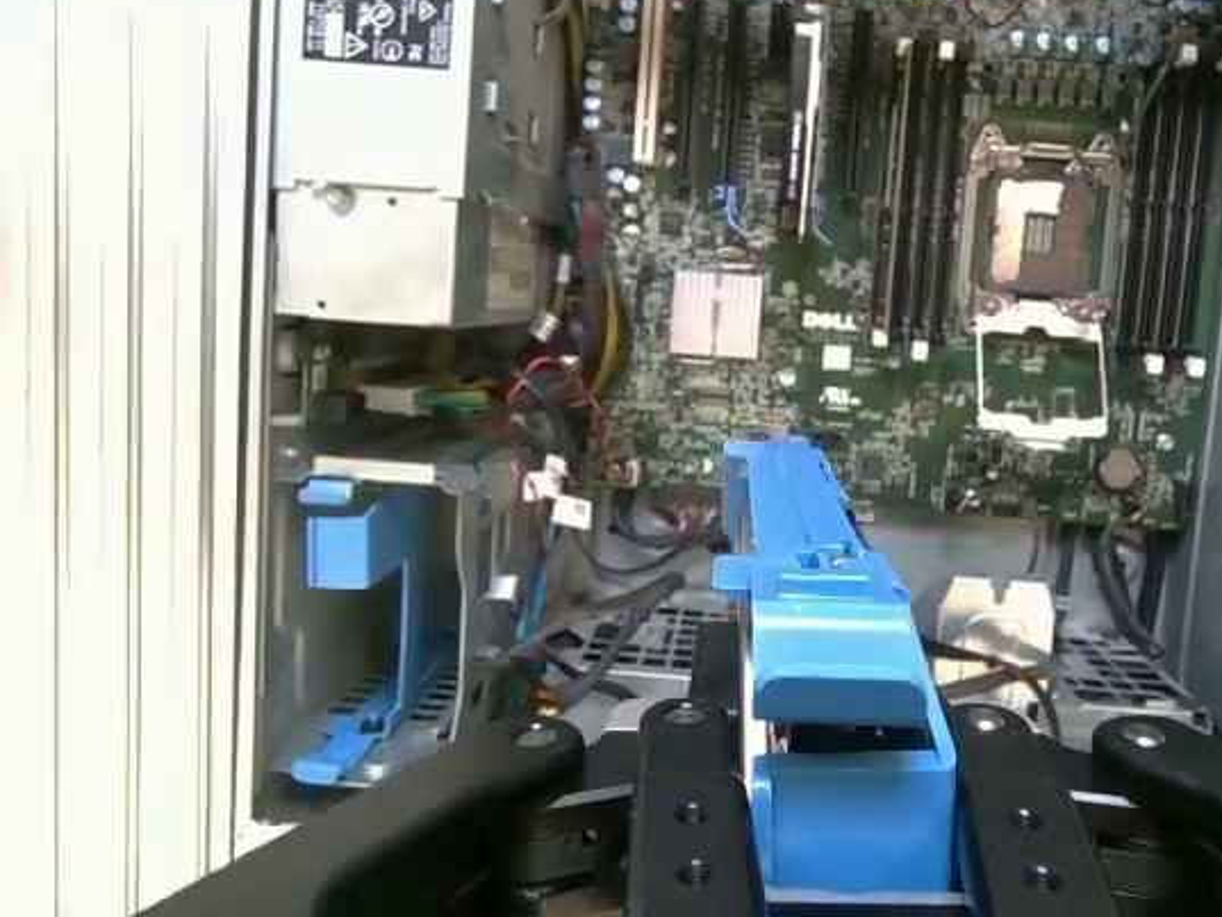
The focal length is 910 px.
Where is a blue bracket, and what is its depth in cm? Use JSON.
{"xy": [852, 824], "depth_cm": 9.8}
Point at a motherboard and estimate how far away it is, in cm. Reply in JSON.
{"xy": [913, 160], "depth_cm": 44.6}
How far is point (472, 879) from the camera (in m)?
0.098
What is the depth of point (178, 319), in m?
0.310
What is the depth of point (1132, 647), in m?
0.471
